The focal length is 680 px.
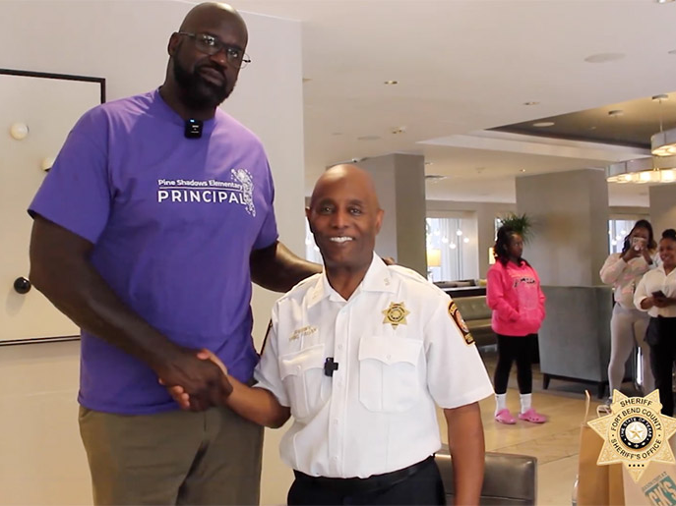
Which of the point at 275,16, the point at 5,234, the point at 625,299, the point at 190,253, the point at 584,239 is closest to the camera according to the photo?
the point at 190,253

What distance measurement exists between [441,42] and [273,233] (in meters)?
2.42

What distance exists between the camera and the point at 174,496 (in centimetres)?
134

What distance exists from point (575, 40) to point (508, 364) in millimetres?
2584

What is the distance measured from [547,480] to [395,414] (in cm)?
303

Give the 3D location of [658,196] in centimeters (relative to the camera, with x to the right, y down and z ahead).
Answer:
(451, -79, 965)

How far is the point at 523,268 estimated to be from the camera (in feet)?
17.4

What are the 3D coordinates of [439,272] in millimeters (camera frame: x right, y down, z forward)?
(2559, 497, 17271)

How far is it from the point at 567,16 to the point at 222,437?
9.13 ft

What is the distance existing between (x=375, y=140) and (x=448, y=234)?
10.2 meters

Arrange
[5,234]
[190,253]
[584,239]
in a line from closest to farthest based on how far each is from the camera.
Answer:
[190,253] < [5,234] < [584,239]

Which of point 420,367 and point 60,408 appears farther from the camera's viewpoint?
point 60,408

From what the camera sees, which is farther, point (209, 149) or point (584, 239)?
point (584, 239)

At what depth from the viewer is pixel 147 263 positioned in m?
1.26

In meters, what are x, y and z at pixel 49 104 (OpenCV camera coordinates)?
(-1.06, -0.55, 2.50)

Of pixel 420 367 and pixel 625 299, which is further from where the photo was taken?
pixel 625 299

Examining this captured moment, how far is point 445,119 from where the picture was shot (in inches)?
232

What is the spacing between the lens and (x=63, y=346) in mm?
2562

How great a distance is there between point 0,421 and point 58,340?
344 mm

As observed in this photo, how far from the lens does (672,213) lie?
9518mm

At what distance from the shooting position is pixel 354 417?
1323 mm

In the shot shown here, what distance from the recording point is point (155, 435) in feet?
4.30

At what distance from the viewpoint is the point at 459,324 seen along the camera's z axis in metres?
1.41
